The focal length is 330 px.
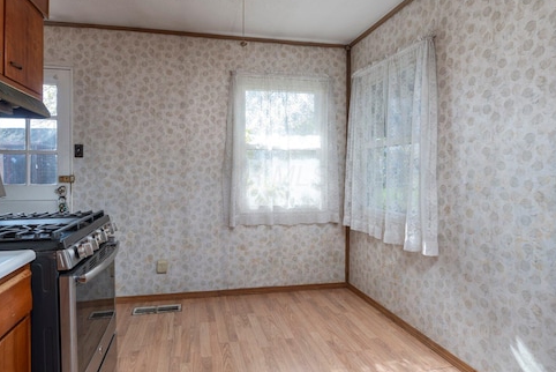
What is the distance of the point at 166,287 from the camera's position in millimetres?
3003

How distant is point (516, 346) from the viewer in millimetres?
1784

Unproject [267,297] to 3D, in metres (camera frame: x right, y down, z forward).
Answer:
(-0.12, 1.06, 3.16)

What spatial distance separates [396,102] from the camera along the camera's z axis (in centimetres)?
259

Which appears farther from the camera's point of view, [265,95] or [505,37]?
[265,95]

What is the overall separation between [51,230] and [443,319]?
235 cm

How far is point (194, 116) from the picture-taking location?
2986mm

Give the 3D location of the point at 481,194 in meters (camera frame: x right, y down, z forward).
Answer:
(1.14, 0.05, 1.94)

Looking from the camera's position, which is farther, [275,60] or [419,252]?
[275,60]

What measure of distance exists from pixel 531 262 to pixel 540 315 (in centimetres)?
24

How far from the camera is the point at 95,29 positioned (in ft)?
8.97

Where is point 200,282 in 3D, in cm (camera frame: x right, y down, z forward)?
(-75, 91, 309)

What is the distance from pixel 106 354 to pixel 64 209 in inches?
58.5

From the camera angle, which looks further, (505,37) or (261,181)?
(261,181)

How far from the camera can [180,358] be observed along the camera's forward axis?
210 cm

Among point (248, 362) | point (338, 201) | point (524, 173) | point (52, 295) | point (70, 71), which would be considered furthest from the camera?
point (338, 201)

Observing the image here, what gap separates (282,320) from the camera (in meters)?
2.68

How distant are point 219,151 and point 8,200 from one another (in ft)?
5.93

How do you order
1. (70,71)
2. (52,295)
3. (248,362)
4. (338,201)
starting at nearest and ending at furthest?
(52,295) < (248,362) < (70,71) < (338,201)

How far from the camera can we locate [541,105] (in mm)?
1622

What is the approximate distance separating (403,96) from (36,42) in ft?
8.05

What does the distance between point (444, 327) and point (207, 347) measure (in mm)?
1583

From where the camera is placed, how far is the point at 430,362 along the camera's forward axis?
7.24 feet
